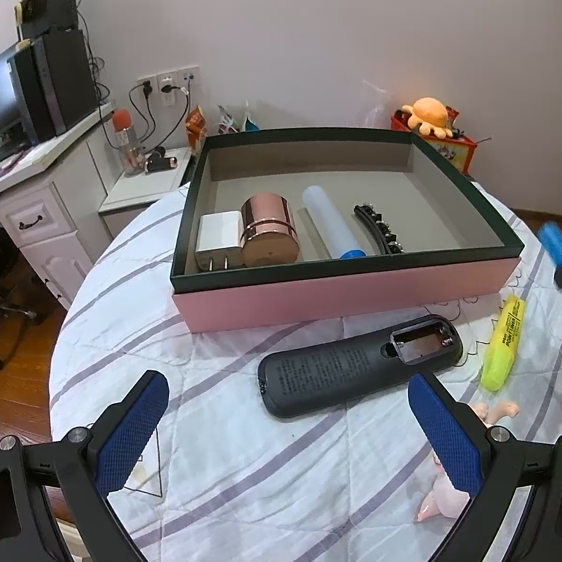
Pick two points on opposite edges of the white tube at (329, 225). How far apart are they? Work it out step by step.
Physical size ≈ 2.6 cm
Endpoints: (318, 232), (343, 217)
Size in the image = √((343 − 318)² + (232 − 217)²) = 29 px
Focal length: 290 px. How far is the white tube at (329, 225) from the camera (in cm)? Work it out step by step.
Distance = focal length × physical size ÷ size in the image = 290 × 2.6 ÷ 29 = 26.0 cm
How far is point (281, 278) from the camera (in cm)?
17.8
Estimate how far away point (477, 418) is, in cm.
7.1
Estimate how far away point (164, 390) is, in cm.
10.3
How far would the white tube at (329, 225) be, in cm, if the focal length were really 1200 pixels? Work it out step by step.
Distance = focal length × physical size ÷ size in the image = 1200 × 2.6 ÷ 29 = 107.6 cm
